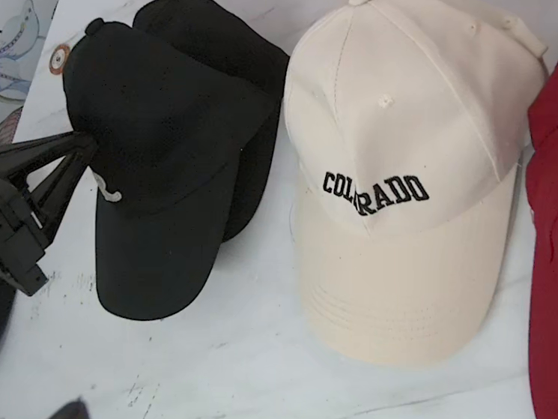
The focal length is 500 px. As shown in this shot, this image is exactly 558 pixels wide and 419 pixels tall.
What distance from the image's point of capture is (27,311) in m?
0.636

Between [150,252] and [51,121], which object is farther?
[51,121]

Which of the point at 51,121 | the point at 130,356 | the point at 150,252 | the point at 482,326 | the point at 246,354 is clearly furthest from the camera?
the point at 51,121

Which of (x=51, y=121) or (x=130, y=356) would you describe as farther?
(x=51, y=121)

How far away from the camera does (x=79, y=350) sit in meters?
0.571

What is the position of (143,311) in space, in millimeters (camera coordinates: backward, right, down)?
(-422, -104, 72)

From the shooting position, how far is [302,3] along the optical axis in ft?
1.513

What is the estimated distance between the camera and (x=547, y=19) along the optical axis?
1.078 ft

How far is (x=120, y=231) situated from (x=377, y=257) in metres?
0.205

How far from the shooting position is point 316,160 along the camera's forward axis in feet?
1.154

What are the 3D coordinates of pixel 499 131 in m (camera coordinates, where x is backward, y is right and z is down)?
(-0.283, 0.132, -0.044)

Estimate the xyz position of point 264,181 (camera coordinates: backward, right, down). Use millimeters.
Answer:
(-454, -11, -25)

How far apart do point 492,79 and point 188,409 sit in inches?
14.36

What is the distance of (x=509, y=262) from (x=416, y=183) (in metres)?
0.088

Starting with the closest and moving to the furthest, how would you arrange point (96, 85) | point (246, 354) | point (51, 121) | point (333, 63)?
point (333, 63) → point (96, 85) → point (246, 354) → point (51, 121)

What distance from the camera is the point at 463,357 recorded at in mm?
339

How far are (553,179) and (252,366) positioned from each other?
0.935ft

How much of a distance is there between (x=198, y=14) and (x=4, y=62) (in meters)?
0.457

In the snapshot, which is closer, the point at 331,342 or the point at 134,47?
the point at 331,342

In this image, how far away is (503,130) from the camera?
0.935ft

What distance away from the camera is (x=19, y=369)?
0.626 metres

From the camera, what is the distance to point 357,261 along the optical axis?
34.6 cm
